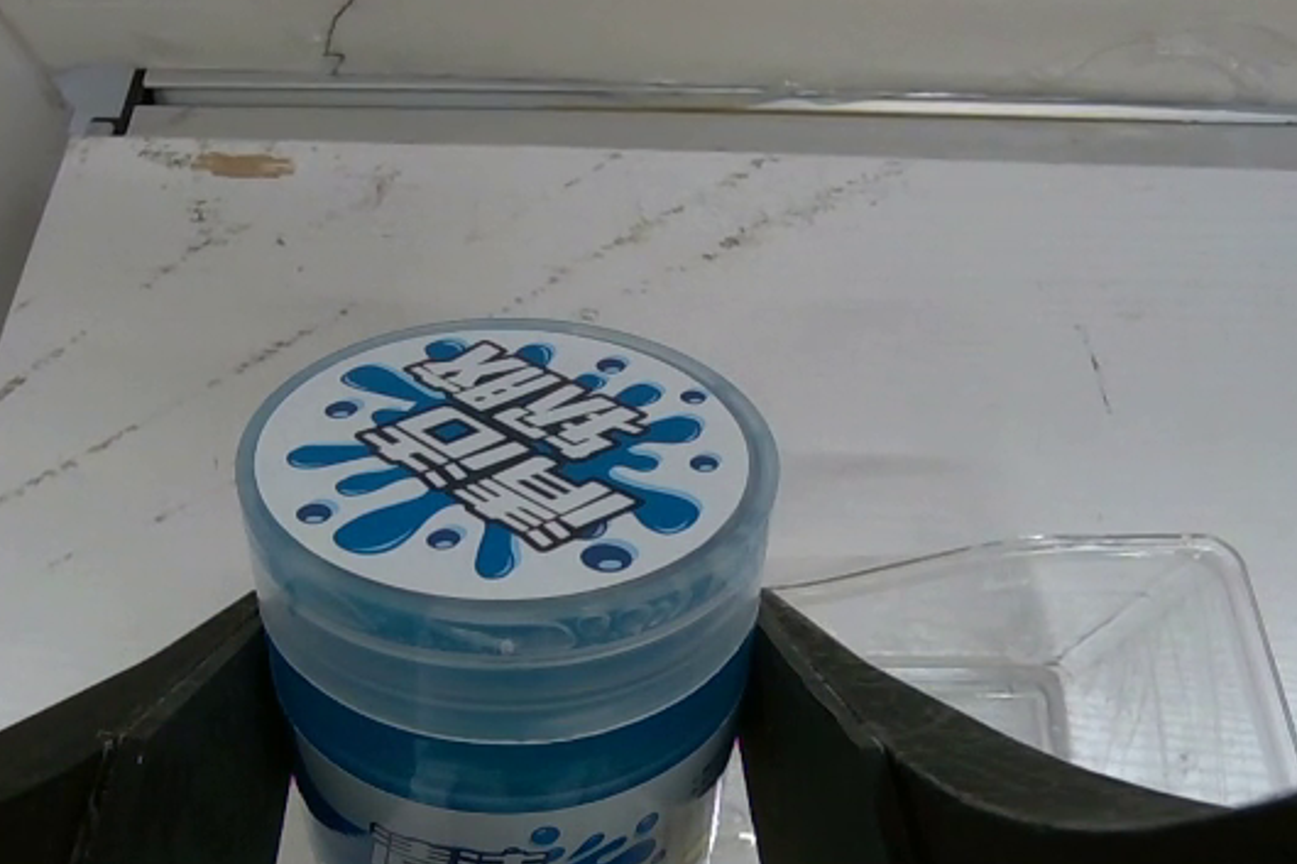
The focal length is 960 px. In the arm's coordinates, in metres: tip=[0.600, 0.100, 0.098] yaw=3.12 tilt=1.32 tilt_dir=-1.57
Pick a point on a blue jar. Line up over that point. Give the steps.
Blue jar: pixel (505, 466)
Going straight down, the gripper lands at: (522, 607)
Error right in the picture: about 0.003 m
Error up in the picture: about 0.002 m
Picture right, in the arm's axes = (cos(yaw), sin(yaw)) = (cos(3.12), sin(3.12)) = (-1.000, 0.022)
Picture up, in the arm's axes = (-sin(yaw), cos(yaw)) = (-0.022, -1.000)
Move = error right * picture right + error up * picture up = 0.003 * (-1.000, 0.022) + 0.002 * (-0.022, -1.000) = (-0.003, -0.002) m
Target = tip + move = (0.600, 0.100) + (-0.003, -0.002) = (0.597, 0.098) m
Length of the move = sqrt((-0.003)^2 + (-0.002)^2) = 0.004 m
Lined up before moving (within 0.02 m)? 0.004 < 0.02, so yes
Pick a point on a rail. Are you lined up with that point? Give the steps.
Rail: pixel (750, 111)
Going straight down, the gripper lands at: (522, 607)
Error right in the picture: about 0.057 m
Error up in the picture: about 0.179 m
Picture right, in the arm's axes = (cos(yaw), sin(yaw)) = (cos(3.12), sin(3.12)) = (-1.000, 0.022)
Picture up, in the arm's axes = (-sin(yaw), cos(yaw)) = (-0.022, -1.000)
Move = error right * picture right + error up * picture up = 0.057 * (-1.000, 0.022) + 0.179 * (-0.022, -1.000) = (-0.061, -0.178) m
Target = tip + move = (0.600, 0.100) + (-0.061, -0.178) = (0.539, -0.078) m
Length of the move = sqrt((-0.061)^2 + (-0.178)^2) = 0.188 m
Lined up (within 0.02 m)? 0.188 >= 0.02, so no
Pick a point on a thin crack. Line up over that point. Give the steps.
Thin crack: pixel (348, 3)
Going straight down, the gripper lands at: (522, 607)
Error right in the picture: about -0.060 m
Error up in the picture: about 0.203 m
Picture right, in the arm's axes = (cos(yaw), sin(yaw)) = (cos(3.12), sin(3.12)) = (-1.000, 0.022)
Picture up, in the arm's axes = (-sin(yaw), cos(yaw)) = (-0.022, -1.000)
Move = error right * picture right + error up * picture up = -0.060 * (-1.000, 0.022) + 0.203 * (-0.022, -1.000) = (0.056, -0.204) m
Target = tip + move = (0.600, 0.100) + (0.056, -0.204) = (0.656, -0.104) m
Length of the move = sqrt(0.056^2 + (-0.204)^2) = 0.212 m
Lined up before moving (within 0.02 m)? 0.212 >= 0.02, so no
